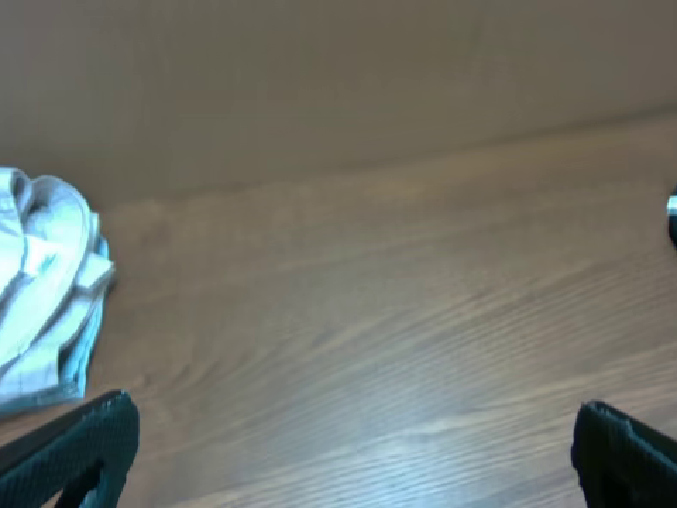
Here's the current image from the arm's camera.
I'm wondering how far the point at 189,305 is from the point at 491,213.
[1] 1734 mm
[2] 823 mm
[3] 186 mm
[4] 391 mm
4

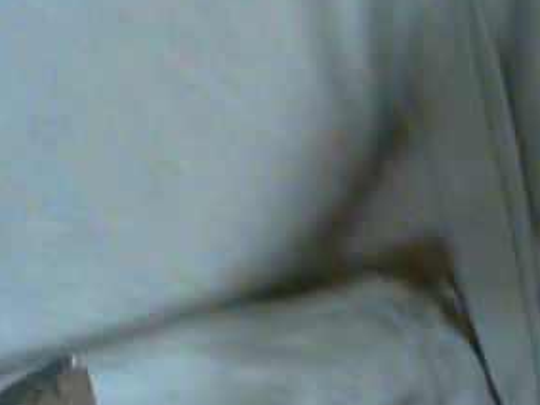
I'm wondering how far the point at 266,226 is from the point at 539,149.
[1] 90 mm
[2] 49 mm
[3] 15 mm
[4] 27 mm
1

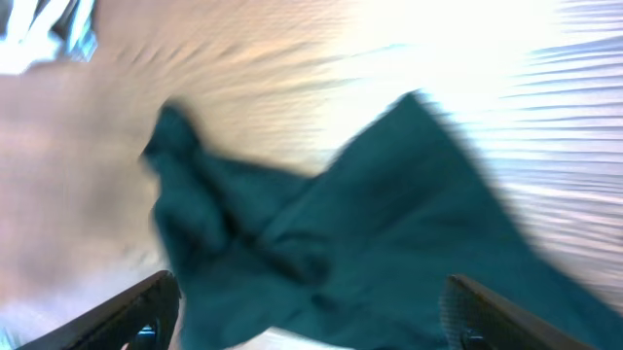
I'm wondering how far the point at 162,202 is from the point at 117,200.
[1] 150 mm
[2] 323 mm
1

